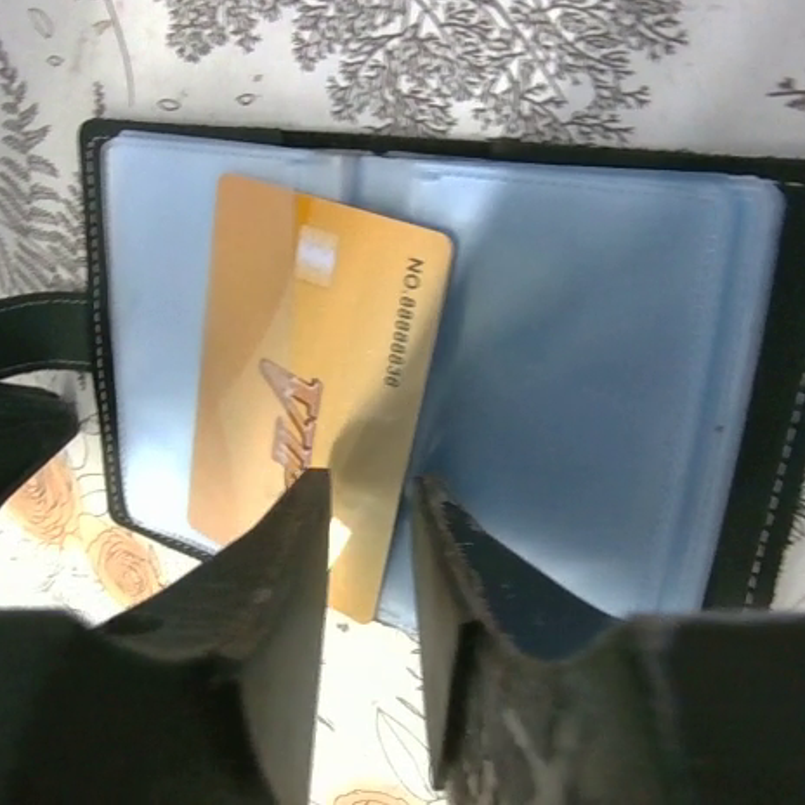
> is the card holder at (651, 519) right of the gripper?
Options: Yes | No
Yes
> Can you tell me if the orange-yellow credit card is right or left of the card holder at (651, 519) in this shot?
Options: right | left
left
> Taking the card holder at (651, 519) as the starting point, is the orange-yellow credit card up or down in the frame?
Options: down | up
up
